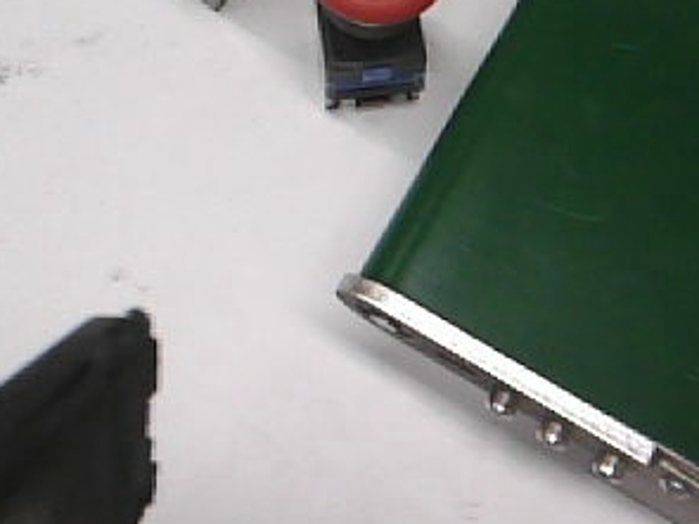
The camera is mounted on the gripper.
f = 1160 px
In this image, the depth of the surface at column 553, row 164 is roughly twenty-eight centimetres.
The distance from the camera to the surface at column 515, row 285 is twenty-seven centimetres.
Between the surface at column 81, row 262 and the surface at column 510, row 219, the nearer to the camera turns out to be the surface at column 510, row 219.
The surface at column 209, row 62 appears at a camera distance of thirty-six centimetres.
